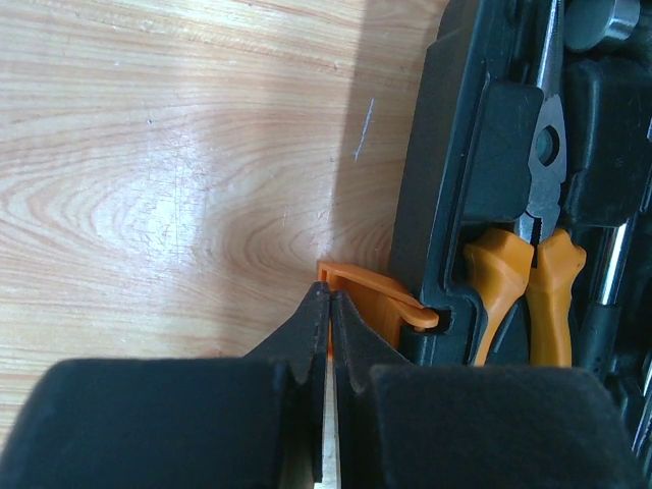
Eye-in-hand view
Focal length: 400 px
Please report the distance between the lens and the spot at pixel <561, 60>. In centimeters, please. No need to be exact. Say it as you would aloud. Thirteen centimetres.
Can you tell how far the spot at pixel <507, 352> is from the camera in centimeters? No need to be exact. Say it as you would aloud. Fifteen centimetres.
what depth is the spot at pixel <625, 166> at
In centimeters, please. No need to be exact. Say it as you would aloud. Fourteen centimetres.
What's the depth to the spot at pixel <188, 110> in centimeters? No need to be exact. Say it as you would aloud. Thirteen centimetres.
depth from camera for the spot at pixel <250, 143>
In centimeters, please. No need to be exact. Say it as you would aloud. Fourteen centimetres.
